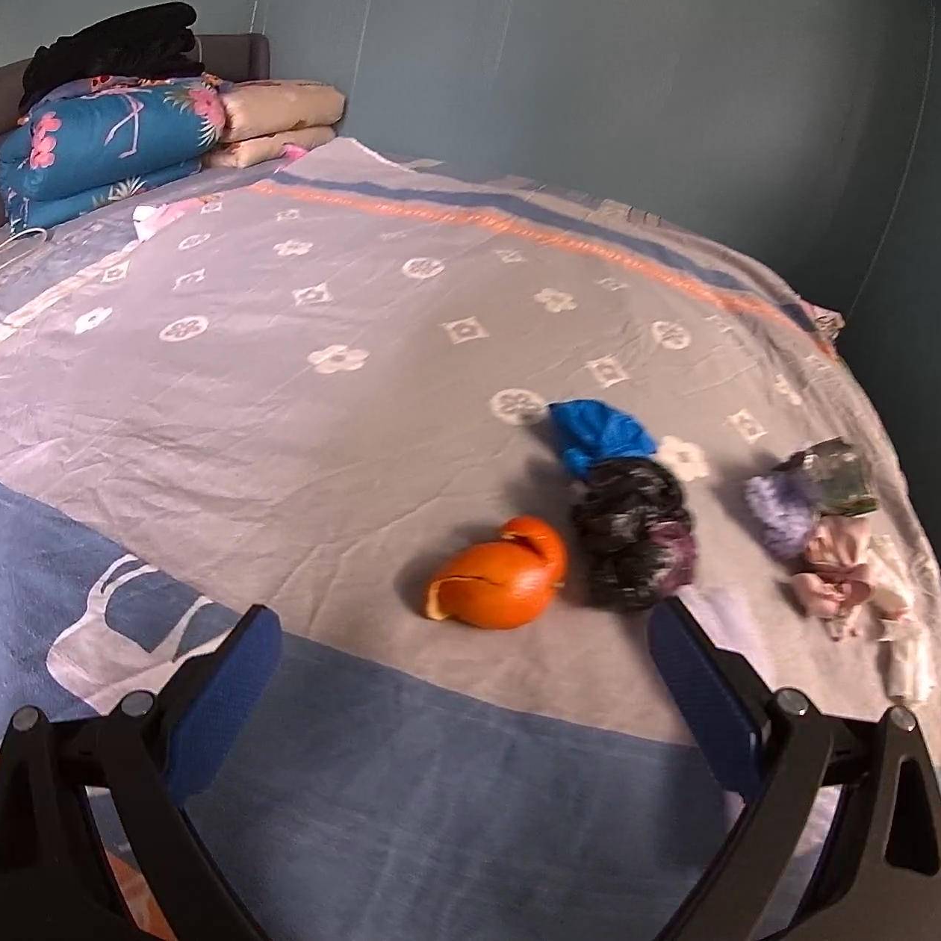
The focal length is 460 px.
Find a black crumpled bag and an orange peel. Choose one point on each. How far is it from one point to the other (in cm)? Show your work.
Black crumpled bag: at (636, 542), depth ≈ 21.5 cm
Orange peel: at (502, 573), depth ≈ 19.6 cm
Offset across the image ≈ 7.0 cm
Depth offset = 21.5 − 19.6 = 1.9 cm
Straight-line distance = √(offset across the image² + depth offset²) = √(7.0² + 1.9²) = 7.3 cm
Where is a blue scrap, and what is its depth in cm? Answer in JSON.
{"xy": [603, 432], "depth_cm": 28.5}
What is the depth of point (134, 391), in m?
0.28
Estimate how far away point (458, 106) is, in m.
1.28
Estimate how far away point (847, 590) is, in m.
0.22
